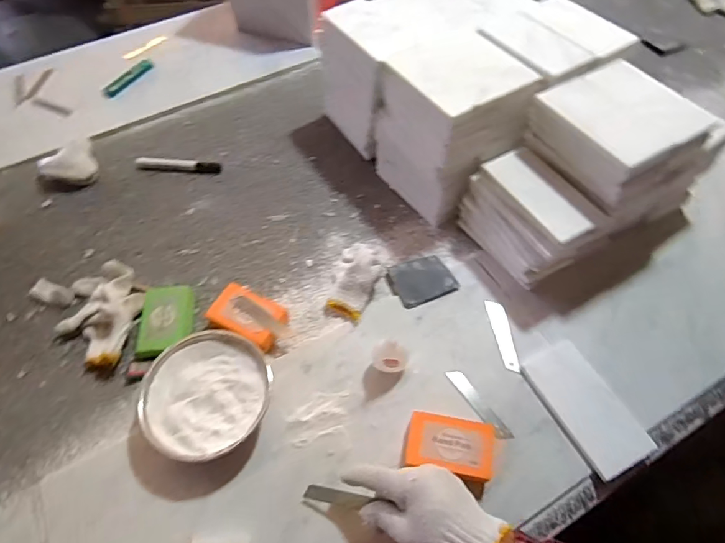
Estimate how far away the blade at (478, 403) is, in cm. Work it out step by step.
Edges: (451, 371), (507, 439)
Actual size ≈ 10.7 cm
Size in the image = √((507 - 451)² + (439 - 371)²) = 88 px
Focal length ≈ 460 px
Distance from the camera = focal length × actual size / size in the image = 460 × 10.7 / 88 = 55.9 cm
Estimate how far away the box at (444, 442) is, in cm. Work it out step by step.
Edges: (405, 437), (494, 455)
Actual size ≈ 10.2 cm
Size in the image = √((494 - 405)² + (455 - 437)²) = 91 px
Distance from the camera = focal length × actual size / size in the image = 460 × 10.2 / 91 = 51.6 cm
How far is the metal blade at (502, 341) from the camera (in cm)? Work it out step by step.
Edges: (492, 301), (516, 372)
Actual size ≈ 9.9 cm
Size in the image = √((516 - 492)² + (372 - 301)²) = 75 px
Distance from the camera = focal length × actual size / size in the image = 460 × 9.9 / 75 = 60.7 cm
